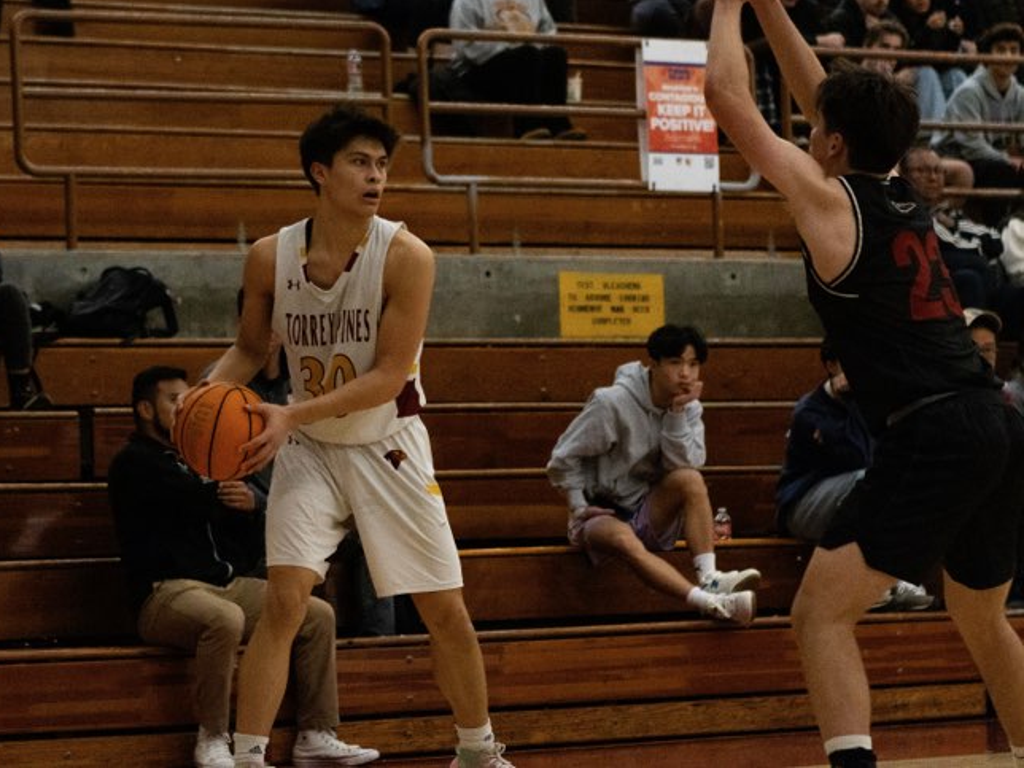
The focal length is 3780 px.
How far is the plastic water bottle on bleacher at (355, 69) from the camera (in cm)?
1878.3
